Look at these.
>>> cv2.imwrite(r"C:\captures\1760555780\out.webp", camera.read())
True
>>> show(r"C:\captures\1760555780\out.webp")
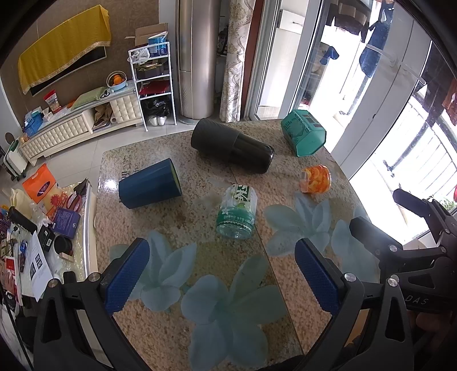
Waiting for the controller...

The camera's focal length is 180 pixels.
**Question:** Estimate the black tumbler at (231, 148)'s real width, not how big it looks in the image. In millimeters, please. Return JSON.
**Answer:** {"value_mm": 76}

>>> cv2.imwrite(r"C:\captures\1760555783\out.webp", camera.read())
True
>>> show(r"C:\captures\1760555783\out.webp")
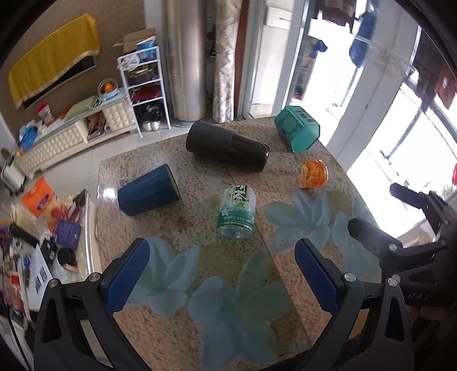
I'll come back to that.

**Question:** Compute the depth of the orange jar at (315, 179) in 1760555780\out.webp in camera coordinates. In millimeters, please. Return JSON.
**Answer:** {"value_mm": 341}

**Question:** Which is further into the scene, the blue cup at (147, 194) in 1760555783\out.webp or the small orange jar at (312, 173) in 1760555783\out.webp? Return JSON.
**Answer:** {"value": "small orange jar"}

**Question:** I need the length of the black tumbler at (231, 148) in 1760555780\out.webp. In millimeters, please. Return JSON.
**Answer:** {"value_mm": 180}

